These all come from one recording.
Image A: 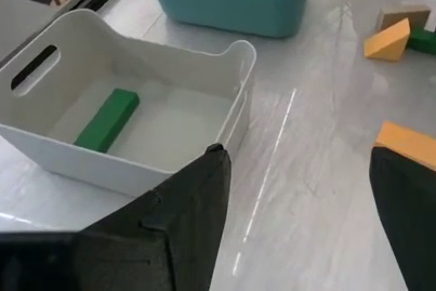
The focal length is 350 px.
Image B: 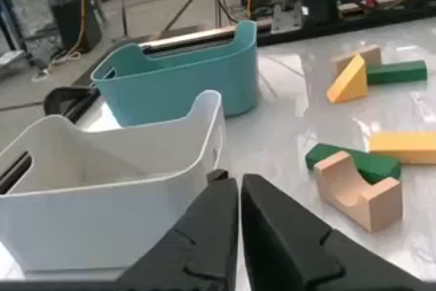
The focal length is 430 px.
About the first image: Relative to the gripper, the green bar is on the left.
